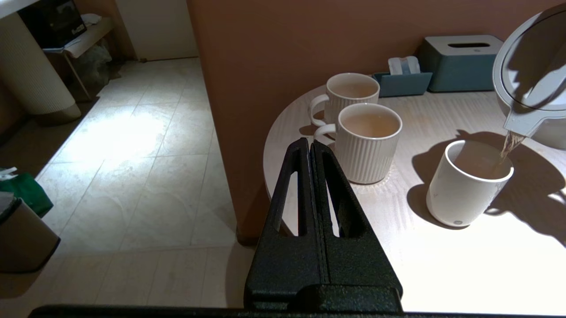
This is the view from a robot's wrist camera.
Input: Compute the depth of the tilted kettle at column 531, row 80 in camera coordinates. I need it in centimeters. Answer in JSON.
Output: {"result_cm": 32.2}
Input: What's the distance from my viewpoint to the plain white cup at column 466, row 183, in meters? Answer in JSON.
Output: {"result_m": 0.332}
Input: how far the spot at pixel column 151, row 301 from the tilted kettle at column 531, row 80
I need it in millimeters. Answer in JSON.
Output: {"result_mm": 1193}
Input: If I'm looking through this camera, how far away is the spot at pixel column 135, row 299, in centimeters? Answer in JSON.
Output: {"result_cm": 102.1}
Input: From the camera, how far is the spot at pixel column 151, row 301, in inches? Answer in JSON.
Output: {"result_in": 40.1}
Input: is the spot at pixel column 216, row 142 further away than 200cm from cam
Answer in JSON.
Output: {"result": false}
